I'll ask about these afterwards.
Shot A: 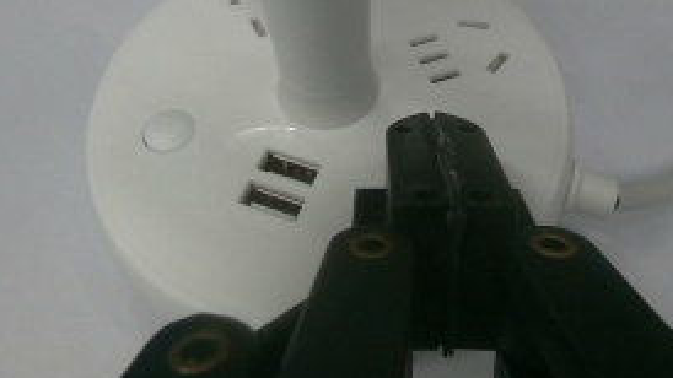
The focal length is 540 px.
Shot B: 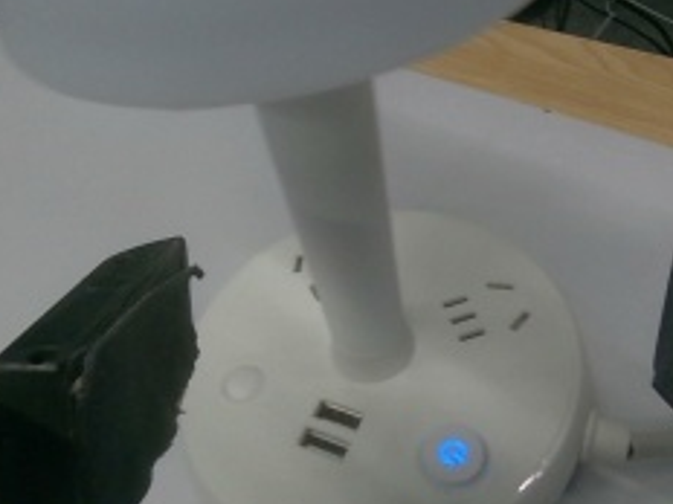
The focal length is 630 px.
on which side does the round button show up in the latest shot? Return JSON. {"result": "right"}
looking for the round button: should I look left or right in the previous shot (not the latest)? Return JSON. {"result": "left"}
